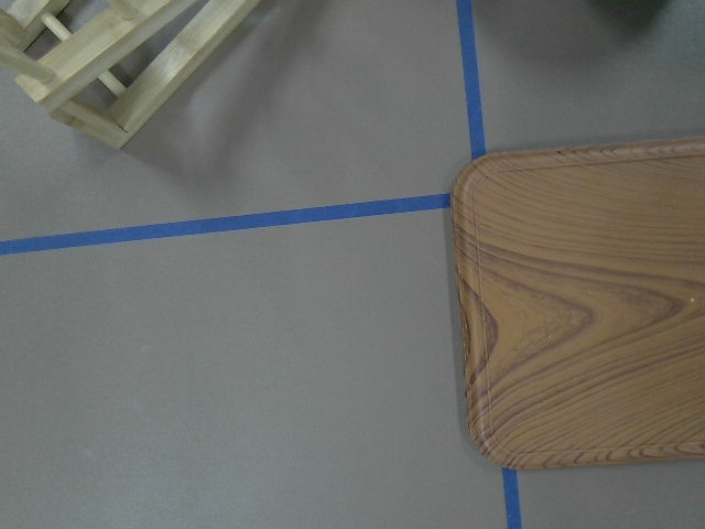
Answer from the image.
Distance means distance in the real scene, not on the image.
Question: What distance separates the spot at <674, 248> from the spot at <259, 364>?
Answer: about 293 mm

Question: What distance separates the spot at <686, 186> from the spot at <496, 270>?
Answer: about 136 mm

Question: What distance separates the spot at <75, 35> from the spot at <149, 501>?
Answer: about 310 mm

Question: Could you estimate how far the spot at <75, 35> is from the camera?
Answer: about 278 mm

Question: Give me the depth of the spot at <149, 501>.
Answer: about 371 mm

